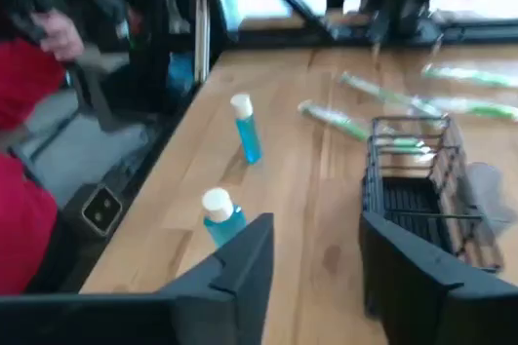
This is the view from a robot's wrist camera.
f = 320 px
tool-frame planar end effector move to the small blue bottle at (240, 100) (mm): left 69 / up 2
